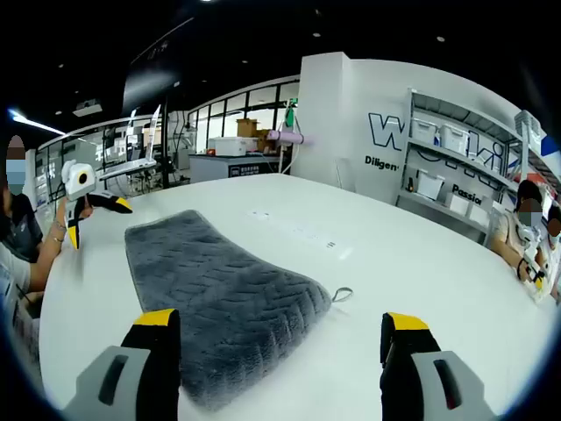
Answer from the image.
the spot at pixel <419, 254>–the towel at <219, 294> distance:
45.1 cm
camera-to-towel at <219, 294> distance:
18.9 cm
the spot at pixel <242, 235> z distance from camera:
38.6 cm
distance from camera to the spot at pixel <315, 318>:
16.1 cm
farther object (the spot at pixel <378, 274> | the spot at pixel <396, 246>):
The spot at pixel <396, 246>
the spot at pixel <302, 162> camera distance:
255.6 cm
